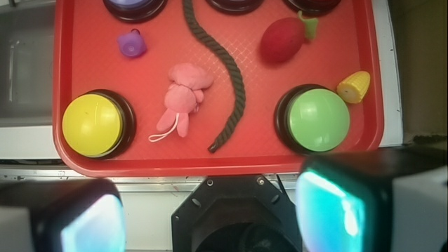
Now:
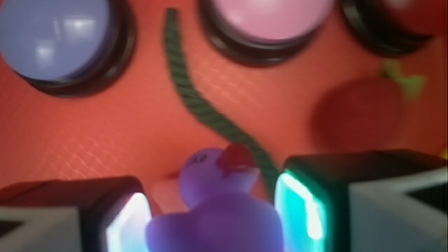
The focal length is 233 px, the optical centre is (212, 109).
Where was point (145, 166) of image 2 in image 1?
[166, 63]
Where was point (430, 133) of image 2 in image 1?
[341, 63]
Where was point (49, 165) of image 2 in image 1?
[113, 60]
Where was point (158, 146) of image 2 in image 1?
[174, 53]
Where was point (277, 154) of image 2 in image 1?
[240, 63]
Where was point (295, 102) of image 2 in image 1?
[252, 35]
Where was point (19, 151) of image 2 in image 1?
[96, 52]
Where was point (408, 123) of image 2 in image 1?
[324, 55]
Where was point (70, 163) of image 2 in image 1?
[125, 59]
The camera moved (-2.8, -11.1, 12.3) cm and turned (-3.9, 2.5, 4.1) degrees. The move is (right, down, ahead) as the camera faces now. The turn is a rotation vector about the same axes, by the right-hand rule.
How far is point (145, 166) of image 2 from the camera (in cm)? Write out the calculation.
Same point in image 1: (166, 63)
Lens distortion: small
With the camera's turn undone = (166, 63) rotated by (3.9, -2.5, -4.1) degrees = (151, 50)
Disparity in y = 50 - 166 = -116 px
Pixels from centre = 50 - 109 = -59 px
Depth = (focal length * move down - pixels from centre * move ahead) / disparity = (233 * (-11.1) - (-59) * 12.3) / (-116) = (-2586.3 - (-725.7)) / (-116) = -1860.6 / (-116) = 16.0 cm
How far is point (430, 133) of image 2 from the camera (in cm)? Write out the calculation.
Same point in image 1: (341, 63)
Lens distortion: too large to triangulate
Estimated depth ≈ 17.2 cm
